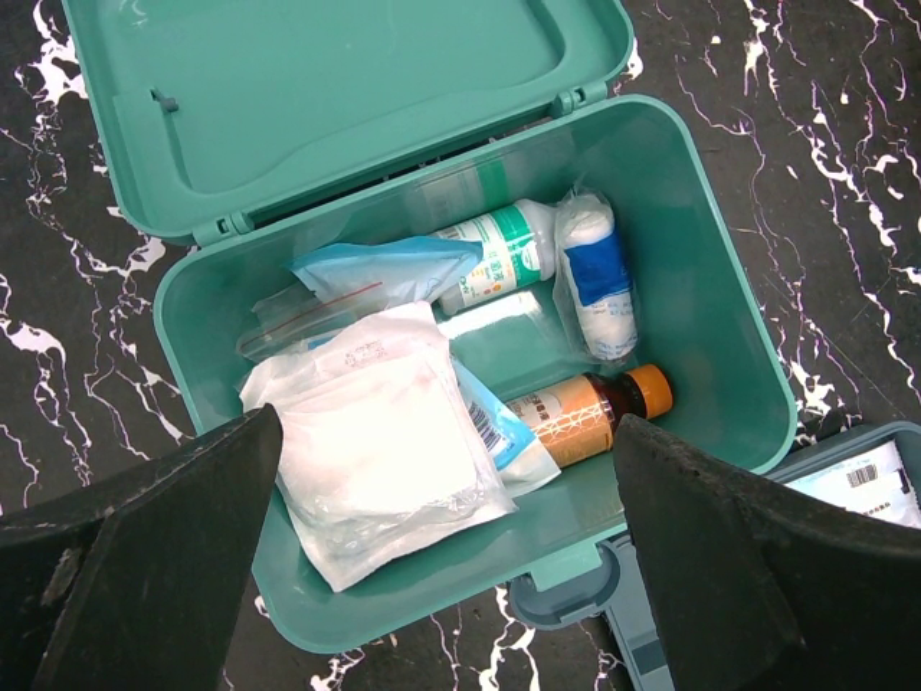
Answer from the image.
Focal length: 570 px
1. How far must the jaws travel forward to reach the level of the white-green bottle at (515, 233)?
15.2 cm
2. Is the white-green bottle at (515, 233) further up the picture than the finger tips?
Yes
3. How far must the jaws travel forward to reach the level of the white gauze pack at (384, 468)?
3.2 cm
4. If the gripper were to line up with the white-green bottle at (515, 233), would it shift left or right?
Right
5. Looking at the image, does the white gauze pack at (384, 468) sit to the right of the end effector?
No
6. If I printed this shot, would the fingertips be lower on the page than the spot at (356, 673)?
No
